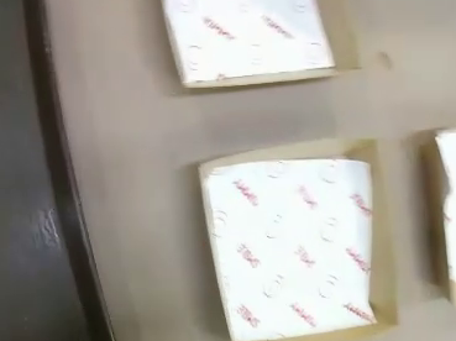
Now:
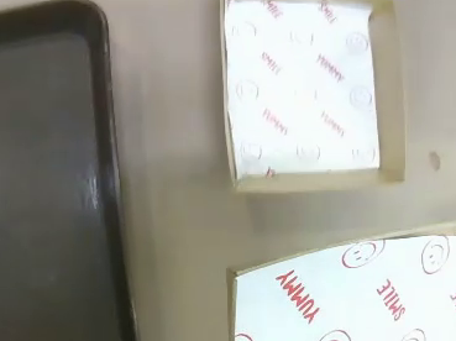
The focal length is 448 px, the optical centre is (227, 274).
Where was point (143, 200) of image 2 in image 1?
[86, 121]
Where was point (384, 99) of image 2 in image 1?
[325, 1]
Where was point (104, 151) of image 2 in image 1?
[40, 74]
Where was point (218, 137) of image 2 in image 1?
[159, 48]
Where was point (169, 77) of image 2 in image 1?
out of view
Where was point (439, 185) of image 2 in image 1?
[396, 82]
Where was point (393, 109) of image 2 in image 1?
[335, 9]
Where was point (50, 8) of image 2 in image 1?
out of view
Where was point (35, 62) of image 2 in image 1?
out of view
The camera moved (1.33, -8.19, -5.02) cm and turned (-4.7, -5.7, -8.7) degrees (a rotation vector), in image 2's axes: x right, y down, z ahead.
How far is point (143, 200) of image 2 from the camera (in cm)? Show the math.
Match in image 1: (86, 121)
Lens distortion: too large to triangulate
Estimated depth: about 32.7 cm
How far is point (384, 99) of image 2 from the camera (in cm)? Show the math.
Match in image 1: (325, 1)
Lens distortion: too large to triangulate
Estimated depth: about 32.0 cm
